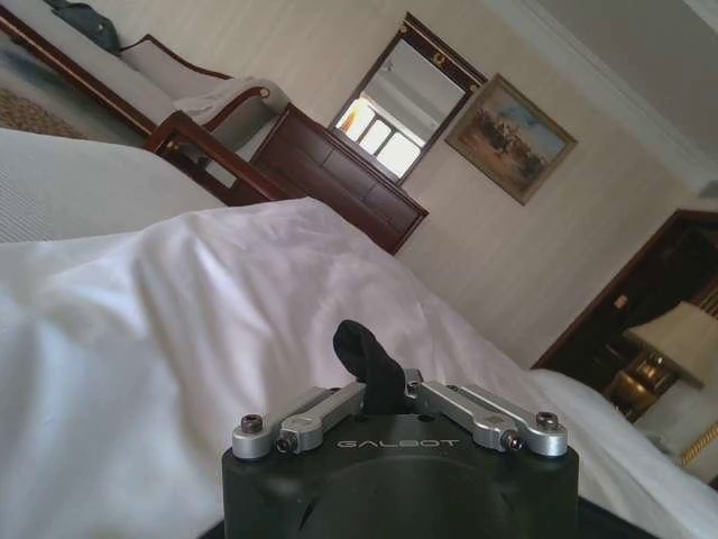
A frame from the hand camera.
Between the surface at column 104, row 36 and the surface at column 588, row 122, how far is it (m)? 3.46
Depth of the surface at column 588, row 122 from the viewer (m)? 3.31
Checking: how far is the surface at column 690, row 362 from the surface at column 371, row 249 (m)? 1.85
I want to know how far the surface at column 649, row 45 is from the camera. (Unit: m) 2.70
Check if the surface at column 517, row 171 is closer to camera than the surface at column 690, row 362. No.
